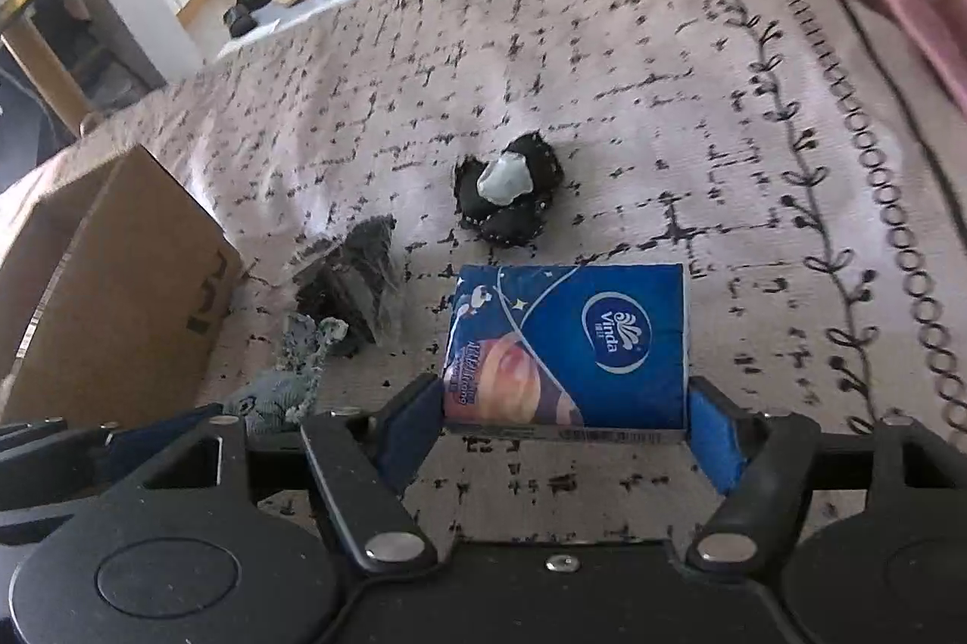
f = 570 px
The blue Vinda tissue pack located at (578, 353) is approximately 0.062 metres in width.
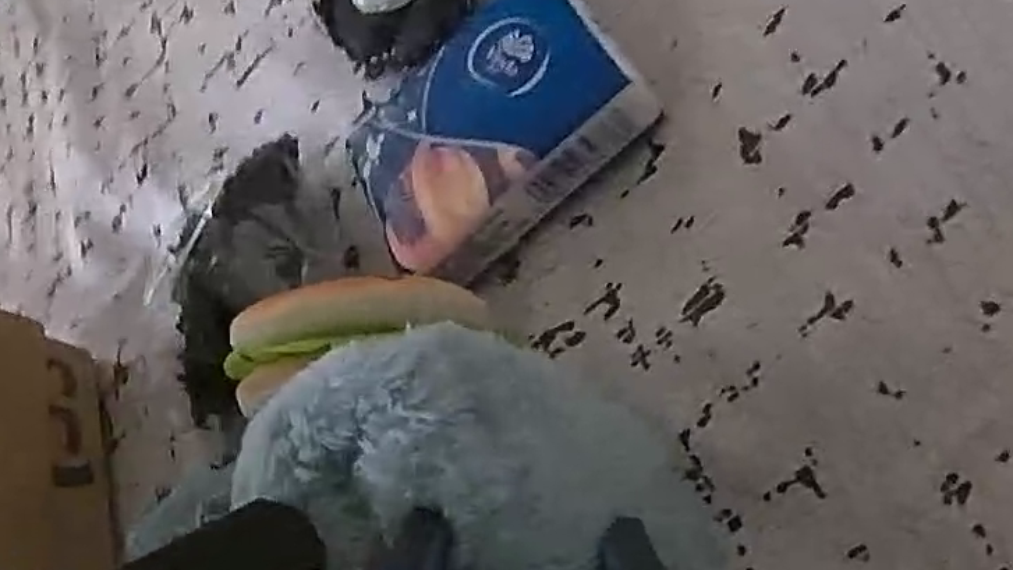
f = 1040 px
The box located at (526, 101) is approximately 0.068 metres in width.
